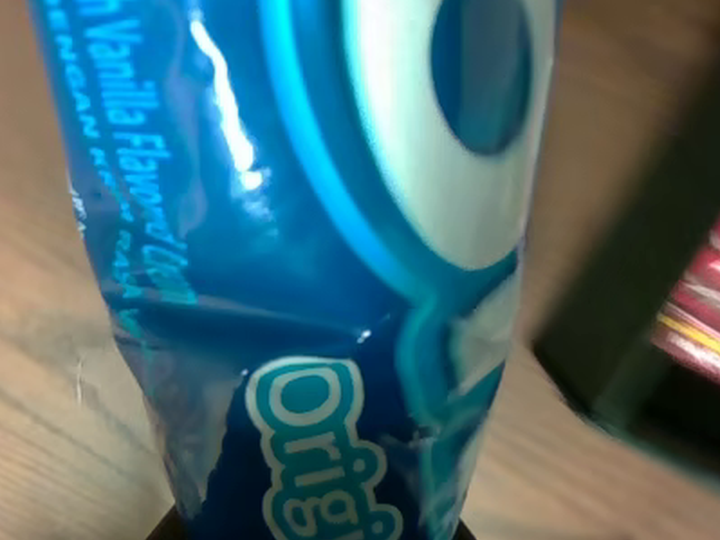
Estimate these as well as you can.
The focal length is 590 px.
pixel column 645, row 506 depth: 27 centimeters
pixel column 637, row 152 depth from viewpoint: 24 centimeters
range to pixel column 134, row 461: 28 centimeters
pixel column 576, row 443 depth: 26 centimeters
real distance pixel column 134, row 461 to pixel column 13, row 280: 11 centimeters
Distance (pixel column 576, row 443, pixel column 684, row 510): 6 centimeters
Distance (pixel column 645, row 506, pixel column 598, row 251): 12 centimeters
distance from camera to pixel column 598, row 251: 25 centimeters
